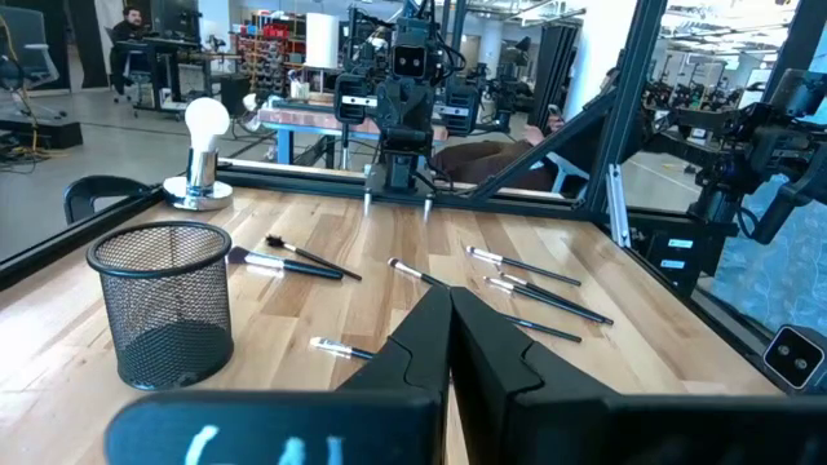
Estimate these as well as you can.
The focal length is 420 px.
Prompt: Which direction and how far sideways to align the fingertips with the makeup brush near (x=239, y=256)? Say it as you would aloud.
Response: twenty-two centimetres to the left

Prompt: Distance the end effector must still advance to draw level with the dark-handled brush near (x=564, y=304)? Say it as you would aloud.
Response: thirty-two centimetres

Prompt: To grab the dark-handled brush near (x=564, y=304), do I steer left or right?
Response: right

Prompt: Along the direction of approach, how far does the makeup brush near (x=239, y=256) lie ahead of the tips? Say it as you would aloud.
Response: thirty-six centimetres

